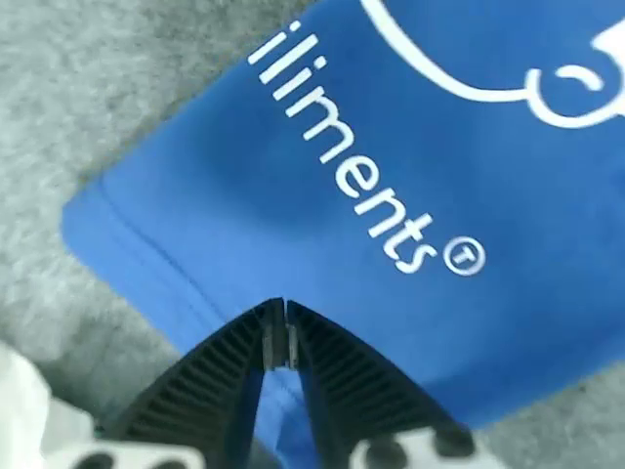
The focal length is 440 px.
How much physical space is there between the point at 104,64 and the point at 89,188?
40 millimetres

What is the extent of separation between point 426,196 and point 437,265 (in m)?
0.025

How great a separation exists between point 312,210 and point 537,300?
0.276 feet

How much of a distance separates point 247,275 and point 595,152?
0.395ft

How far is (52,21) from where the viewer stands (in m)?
0.133

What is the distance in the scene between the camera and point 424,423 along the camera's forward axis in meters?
0.081

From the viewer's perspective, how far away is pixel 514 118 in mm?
137

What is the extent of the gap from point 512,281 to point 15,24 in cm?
17.9

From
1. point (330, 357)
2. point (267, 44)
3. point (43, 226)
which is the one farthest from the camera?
point (43, 226)

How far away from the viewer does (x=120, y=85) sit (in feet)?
0.454

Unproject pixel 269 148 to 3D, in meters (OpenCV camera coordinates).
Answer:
(-0.013, -0.028, 0.141)

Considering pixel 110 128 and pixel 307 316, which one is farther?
pixel 110 128

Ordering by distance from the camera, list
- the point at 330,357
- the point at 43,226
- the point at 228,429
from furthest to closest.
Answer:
the point at 43,226 → the point at 330,357 → the point at 228,429

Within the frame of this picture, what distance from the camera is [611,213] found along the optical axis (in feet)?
0.470

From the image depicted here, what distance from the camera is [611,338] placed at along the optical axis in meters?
0.155

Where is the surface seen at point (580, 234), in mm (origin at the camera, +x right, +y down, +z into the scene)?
(89, 0, 146)

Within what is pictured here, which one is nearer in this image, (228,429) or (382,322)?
(228,429)

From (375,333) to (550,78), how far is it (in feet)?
0.329

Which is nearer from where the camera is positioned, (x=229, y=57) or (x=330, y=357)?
(x=330, y=357)

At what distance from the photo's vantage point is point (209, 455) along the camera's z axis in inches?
3.02

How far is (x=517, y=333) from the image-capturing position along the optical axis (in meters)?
0.158

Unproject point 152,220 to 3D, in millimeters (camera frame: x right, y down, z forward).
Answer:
(-54, -5, 152)

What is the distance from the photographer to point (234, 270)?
0.515 feet
